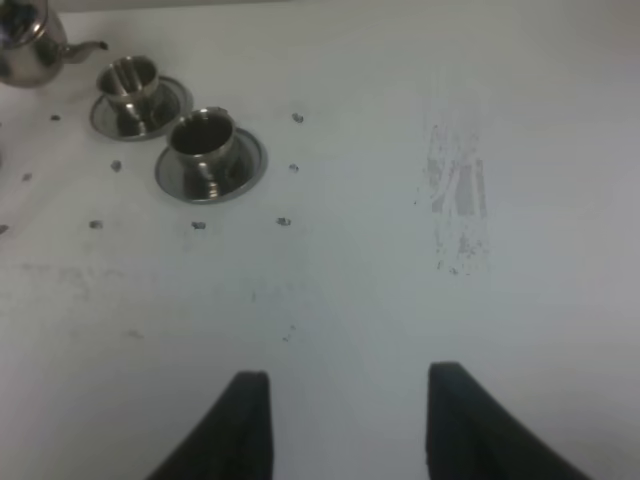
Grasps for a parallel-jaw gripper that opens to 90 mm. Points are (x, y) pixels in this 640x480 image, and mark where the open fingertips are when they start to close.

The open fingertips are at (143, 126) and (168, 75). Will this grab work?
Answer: Yes

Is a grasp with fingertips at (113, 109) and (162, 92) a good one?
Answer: No

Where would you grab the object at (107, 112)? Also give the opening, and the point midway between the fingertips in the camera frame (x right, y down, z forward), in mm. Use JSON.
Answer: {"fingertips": [[96, 114], [178, 87]], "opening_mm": 81, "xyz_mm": [-174, -139, 588]}

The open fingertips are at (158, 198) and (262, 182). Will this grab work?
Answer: No

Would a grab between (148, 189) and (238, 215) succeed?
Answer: No

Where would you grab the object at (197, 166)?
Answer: [[159, 171], [258, 154]]

